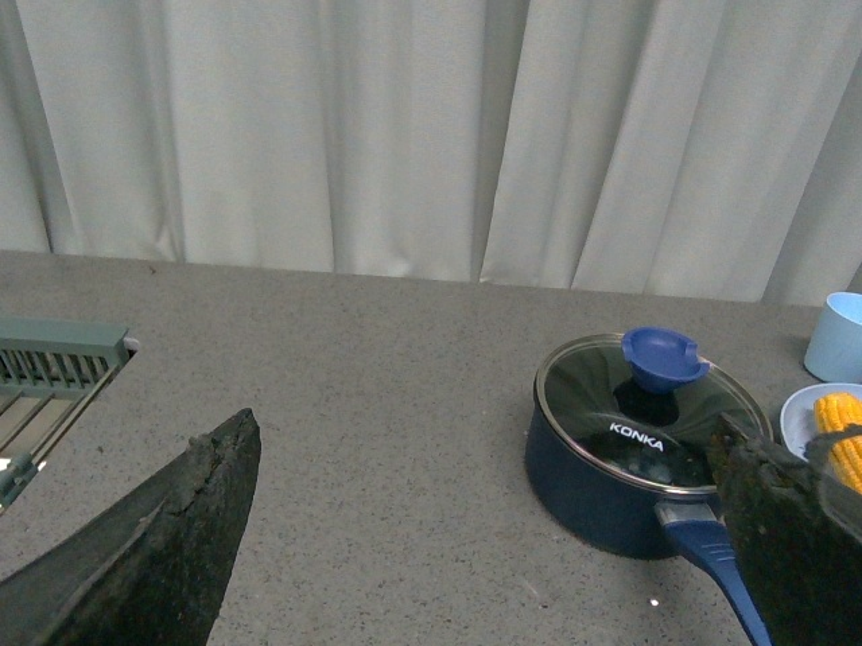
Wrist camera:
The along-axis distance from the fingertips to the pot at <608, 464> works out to 18.2 cm.
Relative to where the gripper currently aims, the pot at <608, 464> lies 10.7 cm right and 18.5 cm down.
